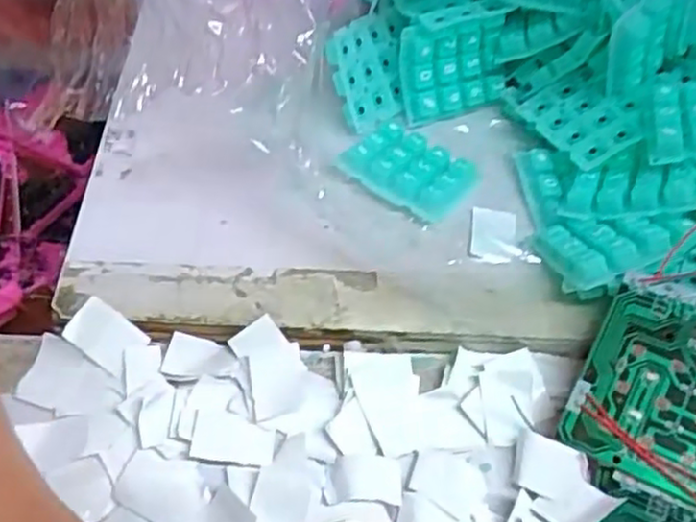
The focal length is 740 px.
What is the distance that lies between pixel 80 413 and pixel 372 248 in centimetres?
13.8

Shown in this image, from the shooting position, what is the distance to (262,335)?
298 millimetres

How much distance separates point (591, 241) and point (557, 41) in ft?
0.37

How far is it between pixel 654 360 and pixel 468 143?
0.15 metres

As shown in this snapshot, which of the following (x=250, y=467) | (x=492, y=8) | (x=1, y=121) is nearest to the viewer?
(x=250, y=467)

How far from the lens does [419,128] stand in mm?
377

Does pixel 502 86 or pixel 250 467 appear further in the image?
pixel 502 86

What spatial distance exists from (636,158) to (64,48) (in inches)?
12.44

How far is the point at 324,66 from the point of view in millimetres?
354

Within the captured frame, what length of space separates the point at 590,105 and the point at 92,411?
0.26m

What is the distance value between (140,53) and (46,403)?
0.17 m

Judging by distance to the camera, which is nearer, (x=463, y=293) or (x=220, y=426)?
(x=220, y=426)

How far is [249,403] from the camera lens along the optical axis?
0.935ft

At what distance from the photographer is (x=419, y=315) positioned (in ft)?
1.01

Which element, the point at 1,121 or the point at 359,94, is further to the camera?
the point at 1,121

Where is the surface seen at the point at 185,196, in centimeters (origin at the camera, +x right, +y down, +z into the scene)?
(-7.5, -3.0, 34.2)

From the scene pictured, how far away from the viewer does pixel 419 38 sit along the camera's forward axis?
0.36m

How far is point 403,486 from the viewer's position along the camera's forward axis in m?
0.27

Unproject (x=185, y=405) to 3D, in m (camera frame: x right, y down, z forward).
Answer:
(-0.062, 0.055, 0.282)

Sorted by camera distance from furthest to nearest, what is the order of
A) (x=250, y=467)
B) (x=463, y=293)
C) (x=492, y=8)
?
(x=492, y=8) > (x=463, y=293) > (x=250, y=467)

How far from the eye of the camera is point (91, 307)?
11.67 inches

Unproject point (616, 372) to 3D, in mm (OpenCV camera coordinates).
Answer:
(101, 42, 277)

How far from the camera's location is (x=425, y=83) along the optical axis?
366 mm
